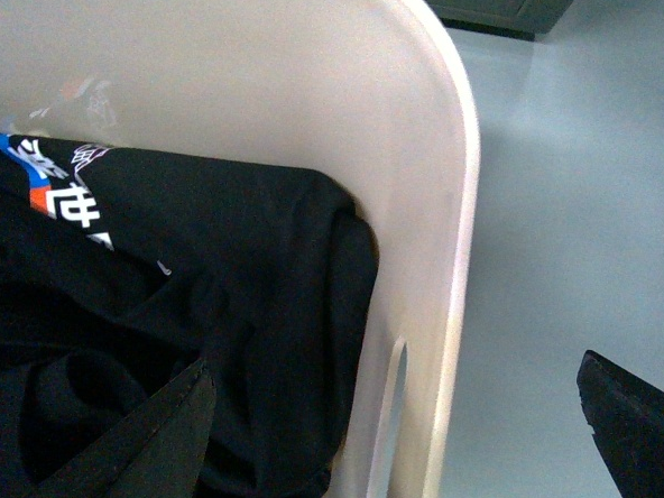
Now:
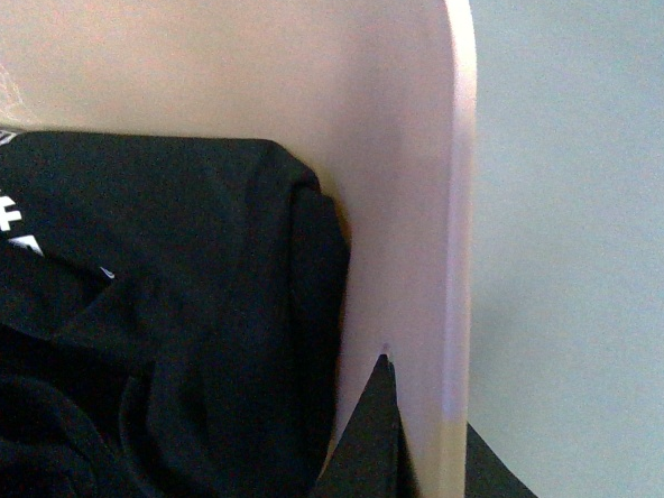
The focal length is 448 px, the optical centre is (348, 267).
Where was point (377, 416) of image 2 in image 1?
on the gripper
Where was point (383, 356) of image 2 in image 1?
on the gripper
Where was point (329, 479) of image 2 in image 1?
on the gripper
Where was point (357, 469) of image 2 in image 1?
on the gripper
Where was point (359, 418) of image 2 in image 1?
on the gripper
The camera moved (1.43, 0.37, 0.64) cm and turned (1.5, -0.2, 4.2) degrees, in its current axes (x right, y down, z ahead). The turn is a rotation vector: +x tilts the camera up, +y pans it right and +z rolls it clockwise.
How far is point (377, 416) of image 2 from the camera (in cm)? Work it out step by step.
In image 1: it moves with the camera, so can't triangulate
Estimated depth ≈ 7.7 cm
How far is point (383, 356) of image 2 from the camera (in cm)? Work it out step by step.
In image 1: it moves with the camera, so can't triangulate
Estimated depth ≈ 9.5 cm
